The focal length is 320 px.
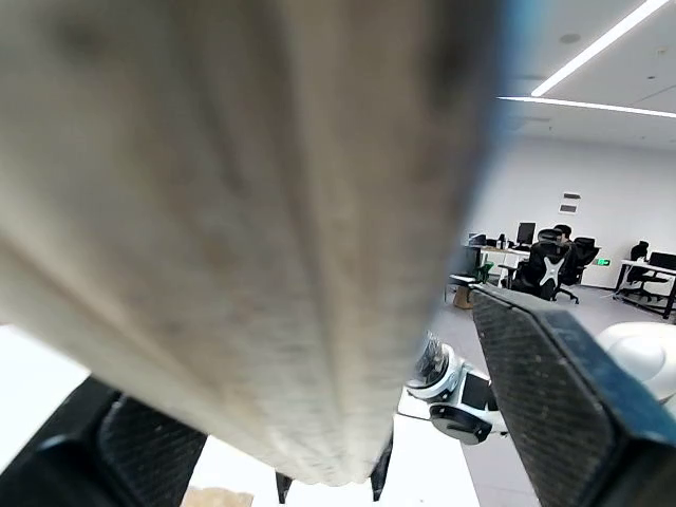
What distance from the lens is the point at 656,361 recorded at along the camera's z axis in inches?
8.85

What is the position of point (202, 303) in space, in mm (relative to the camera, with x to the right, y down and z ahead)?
(-19, 4, 42)

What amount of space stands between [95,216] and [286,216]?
0.025 m

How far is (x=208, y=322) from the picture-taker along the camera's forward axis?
0.044m

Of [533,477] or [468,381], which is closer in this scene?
[533,477]

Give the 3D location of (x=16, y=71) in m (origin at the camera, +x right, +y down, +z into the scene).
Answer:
(-0.065, -0.040, 0.060)

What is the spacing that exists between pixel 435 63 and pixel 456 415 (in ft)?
1.242

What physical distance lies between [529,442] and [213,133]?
78 millimetres

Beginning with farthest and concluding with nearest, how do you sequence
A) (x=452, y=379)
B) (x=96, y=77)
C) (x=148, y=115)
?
(x=452, y=379) > (x=96, y=77) > (x=148, y=115)

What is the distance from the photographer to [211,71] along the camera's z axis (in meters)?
0.043

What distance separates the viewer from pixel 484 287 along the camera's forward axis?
0.088 metres

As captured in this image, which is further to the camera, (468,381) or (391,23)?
(468,381)

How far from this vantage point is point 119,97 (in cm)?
6.1

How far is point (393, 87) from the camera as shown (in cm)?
4.8

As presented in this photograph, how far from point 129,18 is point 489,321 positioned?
0.337 ft

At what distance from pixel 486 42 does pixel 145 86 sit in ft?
0.219

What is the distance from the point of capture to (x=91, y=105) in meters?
0.060

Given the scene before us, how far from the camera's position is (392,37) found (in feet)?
0.155

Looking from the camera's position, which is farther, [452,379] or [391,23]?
[452,379]

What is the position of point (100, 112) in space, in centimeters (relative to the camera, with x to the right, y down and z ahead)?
(-4.7, -3.0, 6.0)

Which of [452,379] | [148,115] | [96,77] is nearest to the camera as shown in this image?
[148,115]

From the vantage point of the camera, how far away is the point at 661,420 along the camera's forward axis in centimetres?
4.6
